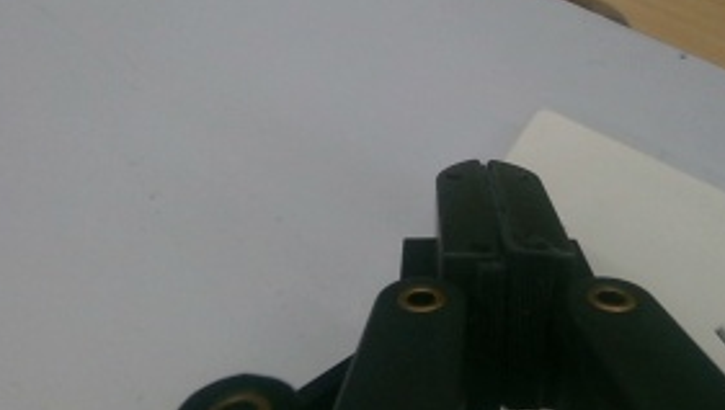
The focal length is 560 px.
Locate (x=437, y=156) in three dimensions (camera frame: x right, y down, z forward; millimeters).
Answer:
(24, -15, 174)

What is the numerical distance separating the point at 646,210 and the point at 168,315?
0.122m

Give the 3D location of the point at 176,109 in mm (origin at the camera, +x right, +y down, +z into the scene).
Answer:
(-59, -31, 185)

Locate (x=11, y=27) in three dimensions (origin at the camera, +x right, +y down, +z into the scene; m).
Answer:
(-0.123, -0.063, 0.207)

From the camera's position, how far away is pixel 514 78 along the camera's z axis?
0.192 metres

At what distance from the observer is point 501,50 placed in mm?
201

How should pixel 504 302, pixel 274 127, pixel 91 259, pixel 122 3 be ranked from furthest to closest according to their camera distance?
pixel 122 3, pixel 274 127, pixel 91 259, pixel 504 302

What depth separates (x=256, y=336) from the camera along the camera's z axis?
14.3cm

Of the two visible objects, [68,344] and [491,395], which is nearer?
[491,395]

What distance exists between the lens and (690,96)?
0.187 meters

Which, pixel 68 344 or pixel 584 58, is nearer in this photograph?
pixel 68 344

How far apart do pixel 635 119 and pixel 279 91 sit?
0.121m

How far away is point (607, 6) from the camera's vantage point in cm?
24.6

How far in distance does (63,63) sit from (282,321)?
12.3 centimetres

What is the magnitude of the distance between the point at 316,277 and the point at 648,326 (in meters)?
0.102

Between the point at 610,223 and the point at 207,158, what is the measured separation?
0.116m

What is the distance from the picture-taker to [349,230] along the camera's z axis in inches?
6.27

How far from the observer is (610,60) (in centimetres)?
19.8

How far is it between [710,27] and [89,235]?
0.262 metres

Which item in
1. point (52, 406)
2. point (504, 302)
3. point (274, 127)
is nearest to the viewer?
point (504, 302)

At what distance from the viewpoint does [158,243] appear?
0.158 meters

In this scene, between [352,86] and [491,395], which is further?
[352,86]

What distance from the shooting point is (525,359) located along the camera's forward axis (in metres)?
0.071
